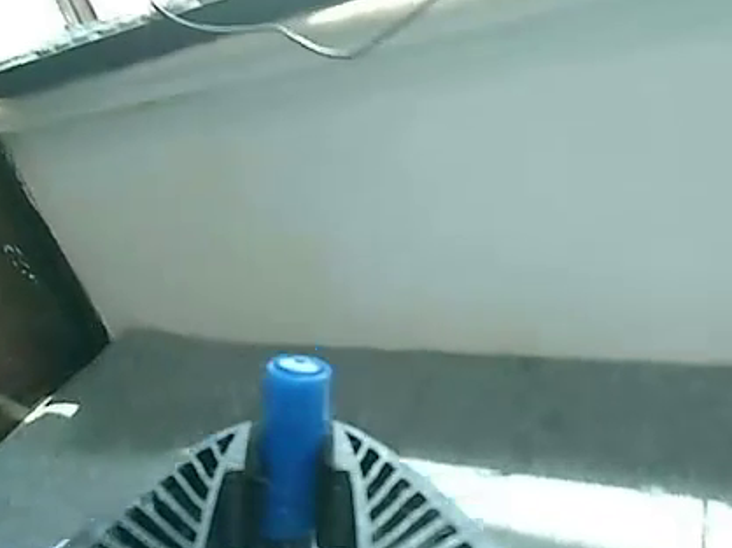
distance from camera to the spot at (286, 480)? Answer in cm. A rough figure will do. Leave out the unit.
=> 12
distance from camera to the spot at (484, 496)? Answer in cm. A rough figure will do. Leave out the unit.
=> 48
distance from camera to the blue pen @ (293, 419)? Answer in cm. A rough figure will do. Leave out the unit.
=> 12
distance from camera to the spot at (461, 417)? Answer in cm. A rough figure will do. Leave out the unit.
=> 54
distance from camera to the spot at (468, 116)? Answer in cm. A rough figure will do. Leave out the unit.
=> 49
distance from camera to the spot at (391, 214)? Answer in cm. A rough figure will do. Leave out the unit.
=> 56
